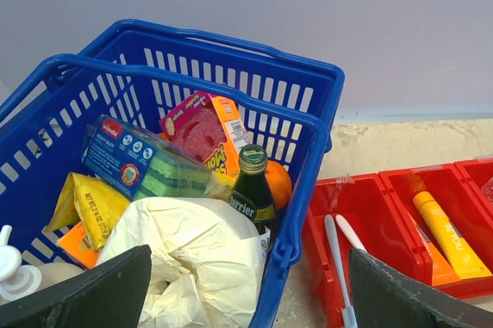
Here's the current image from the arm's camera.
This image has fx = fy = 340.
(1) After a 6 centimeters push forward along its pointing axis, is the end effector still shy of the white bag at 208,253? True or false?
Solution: False.
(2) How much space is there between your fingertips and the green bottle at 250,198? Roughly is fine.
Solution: Around 8 inches to the green bottle at 250,198.
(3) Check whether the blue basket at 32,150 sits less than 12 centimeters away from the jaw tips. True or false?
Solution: False.
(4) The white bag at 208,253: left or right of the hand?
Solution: Left, judging by the image.
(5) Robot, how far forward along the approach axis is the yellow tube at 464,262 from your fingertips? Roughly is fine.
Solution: 6 inches more.
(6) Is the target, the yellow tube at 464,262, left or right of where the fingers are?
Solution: Right, as far as I can tell.
